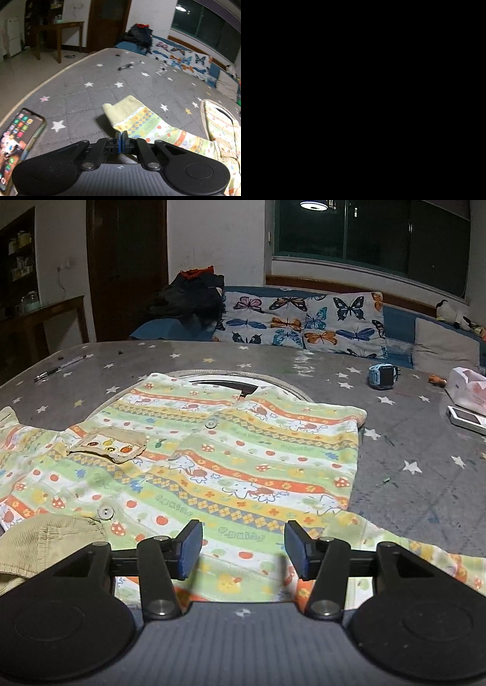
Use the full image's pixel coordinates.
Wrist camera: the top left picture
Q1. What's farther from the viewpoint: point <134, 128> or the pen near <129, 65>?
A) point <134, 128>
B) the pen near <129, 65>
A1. B

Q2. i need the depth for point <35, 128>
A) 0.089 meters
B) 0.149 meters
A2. B

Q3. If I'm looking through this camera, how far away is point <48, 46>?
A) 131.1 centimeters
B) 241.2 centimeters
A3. B

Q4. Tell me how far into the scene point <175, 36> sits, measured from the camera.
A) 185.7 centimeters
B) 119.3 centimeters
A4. A

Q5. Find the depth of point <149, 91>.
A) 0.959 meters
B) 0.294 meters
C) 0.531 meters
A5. B

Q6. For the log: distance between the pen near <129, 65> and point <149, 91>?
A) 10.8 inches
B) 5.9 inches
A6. B

